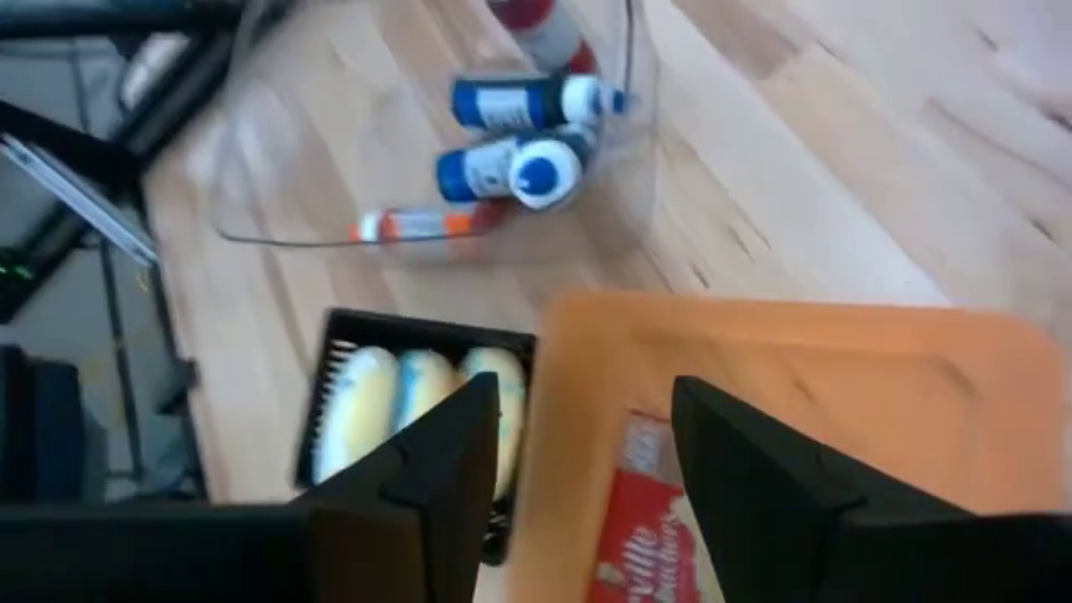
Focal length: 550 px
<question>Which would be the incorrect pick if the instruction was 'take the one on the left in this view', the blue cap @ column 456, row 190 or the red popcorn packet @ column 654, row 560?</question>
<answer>the red popcorn packet</answer>
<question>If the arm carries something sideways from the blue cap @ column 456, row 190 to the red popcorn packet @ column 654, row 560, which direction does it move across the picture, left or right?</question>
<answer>right</answer>
